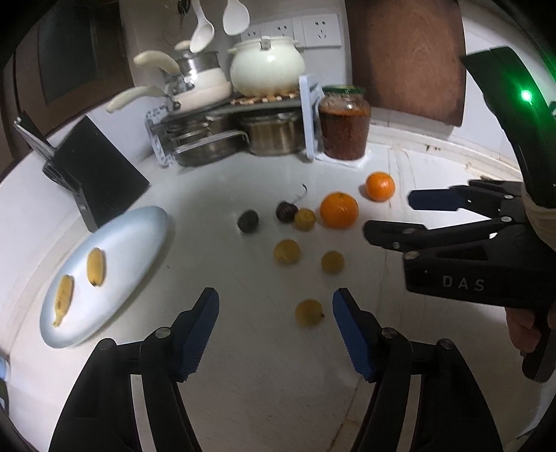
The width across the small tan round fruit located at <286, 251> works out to 2.8 cm.
